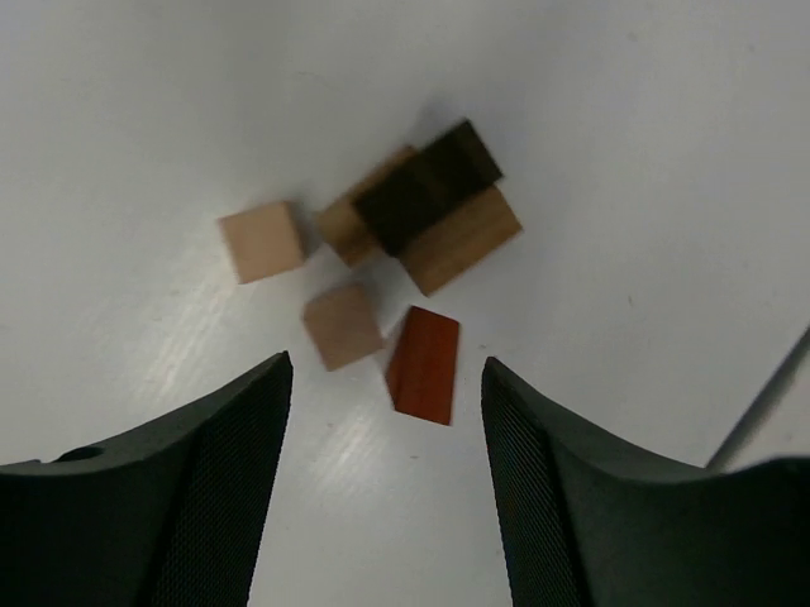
Q1. How wide is the light tan block at x=262, y=239, for grasping purposes in cm?
A1. 2.9cm.

Q2. what depth is the light tan block at x=262, y=239 at
Answer in cm.
A2. 21.3cm.

